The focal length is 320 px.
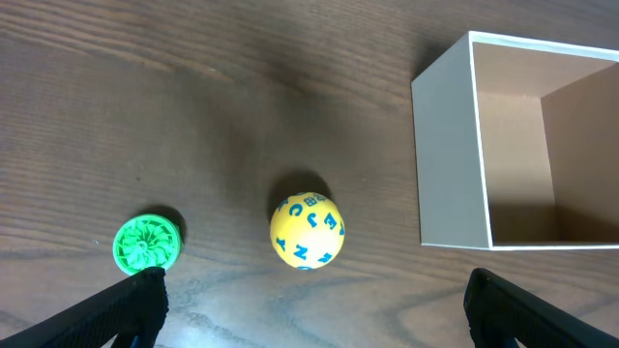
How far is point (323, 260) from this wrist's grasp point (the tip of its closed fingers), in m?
0.17

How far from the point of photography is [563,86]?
36.1cm

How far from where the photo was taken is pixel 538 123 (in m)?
0.39

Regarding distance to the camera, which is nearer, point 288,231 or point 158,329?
point 158,329

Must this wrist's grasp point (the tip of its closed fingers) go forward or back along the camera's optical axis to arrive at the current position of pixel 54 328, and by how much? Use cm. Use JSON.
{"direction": "back", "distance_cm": 3.5}

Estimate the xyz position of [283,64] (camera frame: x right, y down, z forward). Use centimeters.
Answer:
(-3.0, -11.9, 33.9)

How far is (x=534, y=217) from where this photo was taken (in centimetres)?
36.4

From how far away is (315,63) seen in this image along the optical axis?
347 millimetres

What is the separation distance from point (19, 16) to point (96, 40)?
6.7 centimetres

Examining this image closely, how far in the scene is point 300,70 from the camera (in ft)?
1.12

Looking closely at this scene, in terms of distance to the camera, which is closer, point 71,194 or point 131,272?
point 131,272

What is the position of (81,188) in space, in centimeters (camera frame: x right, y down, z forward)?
(-20.7, 1.2, 27.9)

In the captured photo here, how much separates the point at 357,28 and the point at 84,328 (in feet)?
1.23

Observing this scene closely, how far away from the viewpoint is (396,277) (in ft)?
1.06

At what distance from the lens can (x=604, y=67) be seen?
1.022 ft

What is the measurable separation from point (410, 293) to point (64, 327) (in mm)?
316

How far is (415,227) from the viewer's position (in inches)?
13.27

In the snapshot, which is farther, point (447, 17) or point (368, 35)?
point (447, 17)

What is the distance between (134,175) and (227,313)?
0.505 ft

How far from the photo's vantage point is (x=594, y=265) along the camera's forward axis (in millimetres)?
375

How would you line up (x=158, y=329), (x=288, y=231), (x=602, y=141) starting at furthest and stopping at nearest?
(x=602, y=141)
(x=288, y=231)
(x=158, y=329)

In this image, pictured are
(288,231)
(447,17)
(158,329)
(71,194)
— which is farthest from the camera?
(447,17)

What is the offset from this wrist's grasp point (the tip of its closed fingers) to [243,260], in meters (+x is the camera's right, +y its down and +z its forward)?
(-0.064, 0.047, 0.201)

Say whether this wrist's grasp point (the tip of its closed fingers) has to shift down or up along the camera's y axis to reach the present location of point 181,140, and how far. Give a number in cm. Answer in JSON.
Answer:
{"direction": "up", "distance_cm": 6.7}

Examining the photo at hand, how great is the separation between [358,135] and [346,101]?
41 millimetres

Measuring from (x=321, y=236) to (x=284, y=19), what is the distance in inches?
9.64

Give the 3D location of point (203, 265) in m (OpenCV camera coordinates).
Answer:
(-0.100, 0.084, 0.289)
